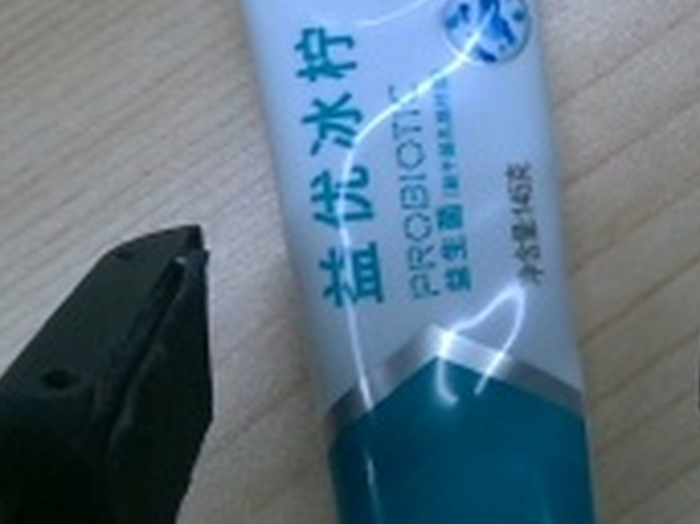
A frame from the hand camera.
estimated depth of the toothpaste tube near (431, 341) (m): 0.117
estimated depth of the surface at (640, 92) (m): 0.131
estimated depth of the surface at (280, 194) (m): 0.124
estimated depth of the surface at (88, 38) (m): 0.140
estimated depth of the surface at (14, 59) (m): 0.142
estimated depth of the surface at (534, 34) (m): 0.121
measured depth of the surface at (243, 34) (m): 0.137
